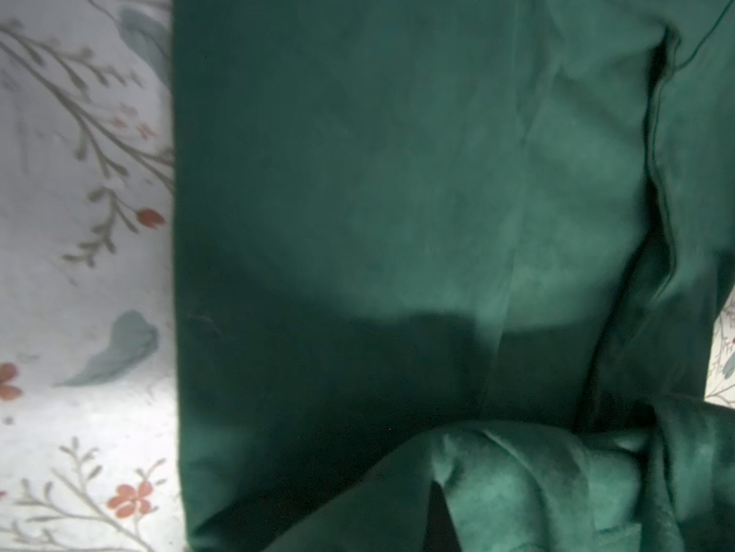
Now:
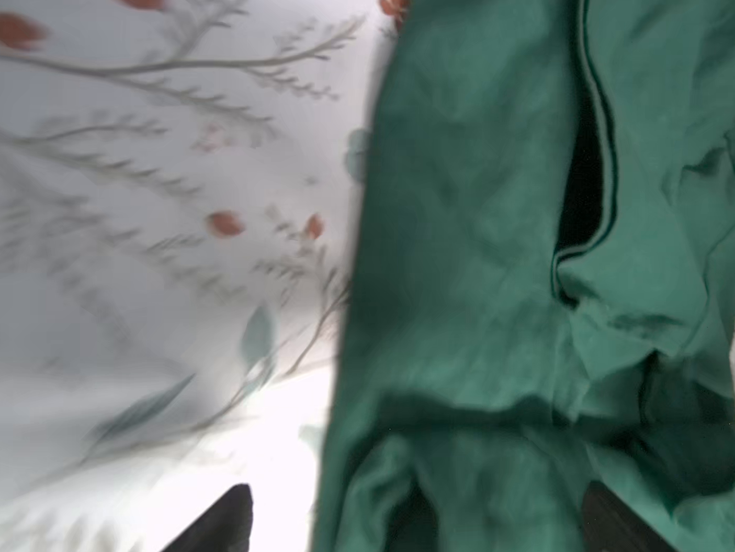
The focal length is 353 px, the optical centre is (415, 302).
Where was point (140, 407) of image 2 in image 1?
out of view
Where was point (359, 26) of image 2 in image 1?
out of view
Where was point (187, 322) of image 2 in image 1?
out of view
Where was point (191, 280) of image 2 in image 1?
out of view
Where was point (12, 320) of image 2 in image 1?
out of view
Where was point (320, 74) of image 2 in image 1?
out of view
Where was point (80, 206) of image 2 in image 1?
out of view
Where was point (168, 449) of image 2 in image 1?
out of view
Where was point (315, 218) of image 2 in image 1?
out of view
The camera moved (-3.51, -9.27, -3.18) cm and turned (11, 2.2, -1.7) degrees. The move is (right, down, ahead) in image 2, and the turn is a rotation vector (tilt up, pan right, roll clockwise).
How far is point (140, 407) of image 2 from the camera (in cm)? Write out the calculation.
Match in image 1: out of view, so can't triangulate
Estimated depth ≈ 10.8 cm
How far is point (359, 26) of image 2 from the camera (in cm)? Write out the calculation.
Match in image 1: out of view, so can't triangulate
Estimated depth ≈ 12.8 cm
